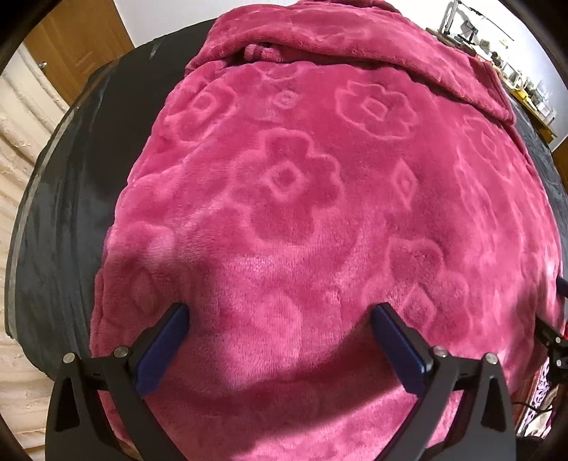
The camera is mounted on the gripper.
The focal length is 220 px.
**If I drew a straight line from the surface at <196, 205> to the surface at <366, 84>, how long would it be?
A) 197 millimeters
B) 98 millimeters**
A)

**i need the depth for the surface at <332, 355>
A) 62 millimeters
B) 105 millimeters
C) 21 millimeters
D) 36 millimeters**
B)

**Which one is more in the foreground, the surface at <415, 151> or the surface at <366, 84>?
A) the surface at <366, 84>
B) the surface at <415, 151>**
B)

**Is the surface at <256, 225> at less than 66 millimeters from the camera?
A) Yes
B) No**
B)

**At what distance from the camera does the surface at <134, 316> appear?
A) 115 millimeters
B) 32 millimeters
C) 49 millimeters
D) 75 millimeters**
A)

